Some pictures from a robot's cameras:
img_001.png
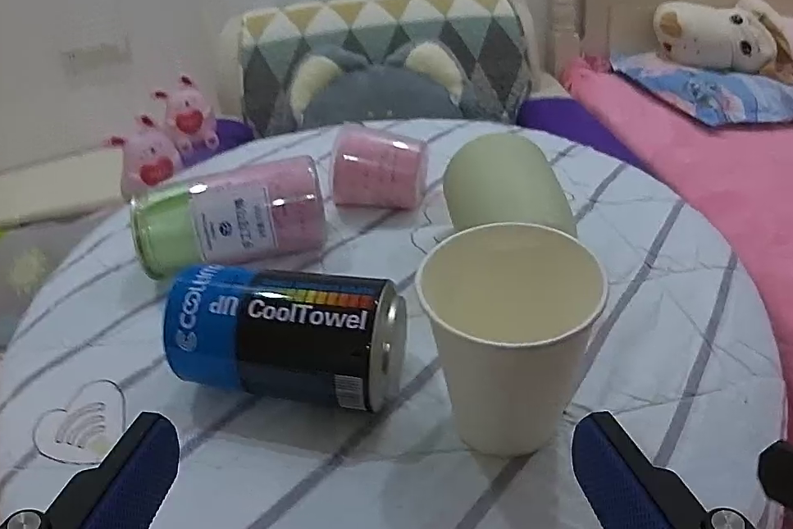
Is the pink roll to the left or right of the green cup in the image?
Left
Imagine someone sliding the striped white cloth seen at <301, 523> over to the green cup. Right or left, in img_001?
Right
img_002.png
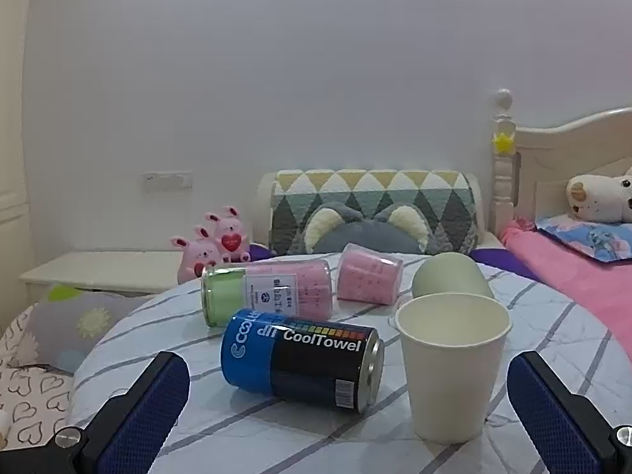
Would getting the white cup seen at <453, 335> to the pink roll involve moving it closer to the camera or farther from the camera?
Farther
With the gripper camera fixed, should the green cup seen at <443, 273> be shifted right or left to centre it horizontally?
Left
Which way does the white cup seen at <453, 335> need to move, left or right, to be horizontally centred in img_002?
Left
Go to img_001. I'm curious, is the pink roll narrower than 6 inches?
Yes
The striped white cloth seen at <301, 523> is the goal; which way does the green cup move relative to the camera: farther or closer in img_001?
Closer
